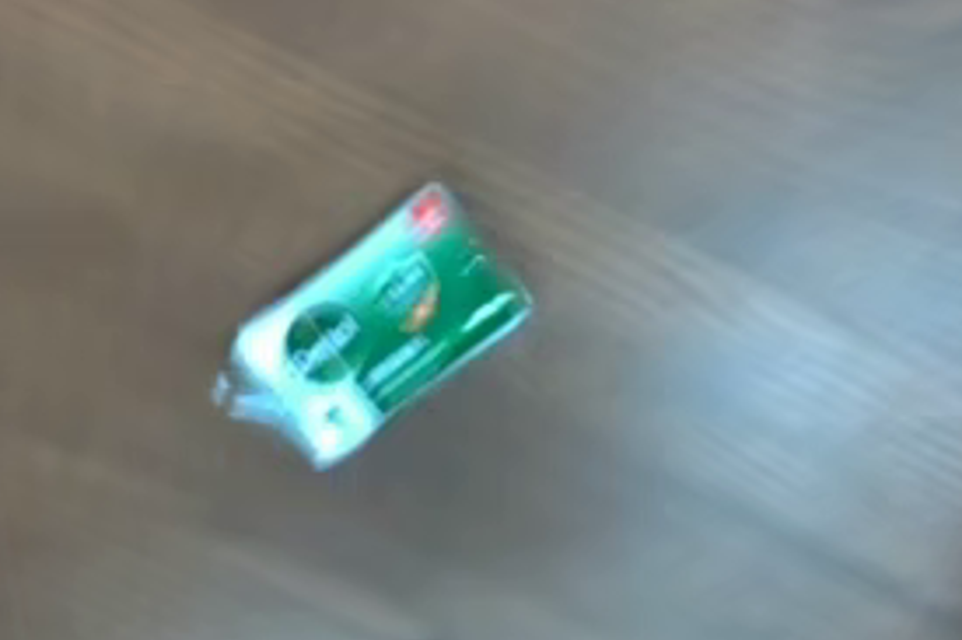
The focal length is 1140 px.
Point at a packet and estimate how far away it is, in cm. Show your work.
Location: (365, 337)
Opposite edges: (316, 273), (415, 400)
Size in the image = √((415 − 316)² + (400 − 273)²) = 161 px
Real size ≈ 5.4 cm
Depth = focal length × real size ÷ size in the image = 1140 × 5.4 ÷ 161 = 38.2 cm
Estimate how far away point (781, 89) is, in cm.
39.2
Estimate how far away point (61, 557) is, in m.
0.42
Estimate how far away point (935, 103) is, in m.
0.39
